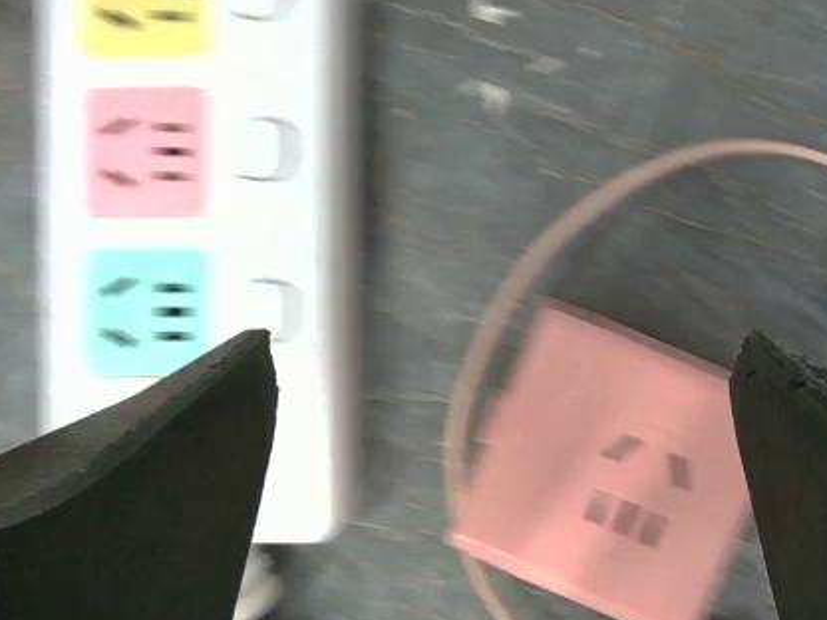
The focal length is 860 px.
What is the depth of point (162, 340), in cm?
22.4
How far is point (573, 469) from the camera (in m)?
0.191
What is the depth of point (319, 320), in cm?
22.4
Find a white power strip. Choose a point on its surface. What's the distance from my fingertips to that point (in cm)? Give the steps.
Where the fingertips would meet: at (503, 346), depth: about 15.0 cm
White power strip: at (197, 102), depth: about 22.3 cm
Ahead = object depth - fingertip depth = 22.3 - 15.0 = 7.3 cm
Right of the fingertips: about -8.0 cm
Down from the fingertips: about -5.5 cm
Distance = sqrt(ahead^2 + right^2 + down^2) = sqrt(7.3^2 + (-8.0)^2 + (-5.5)^2) = 12.1 cm
